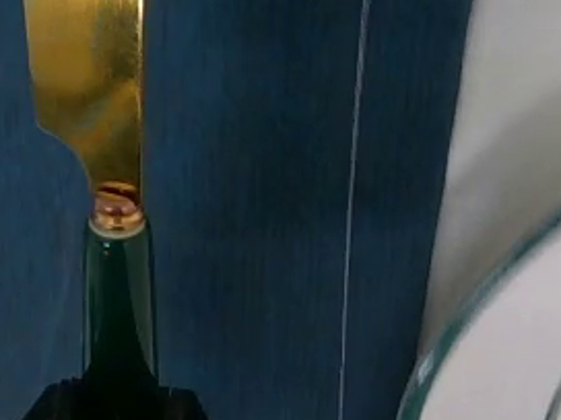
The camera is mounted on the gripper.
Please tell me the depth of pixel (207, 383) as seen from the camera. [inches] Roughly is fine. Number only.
8

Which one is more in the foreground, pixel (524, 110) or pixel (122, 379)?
pixel (122, 379)

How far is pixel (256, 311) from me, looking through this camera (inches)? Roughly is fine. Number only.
7

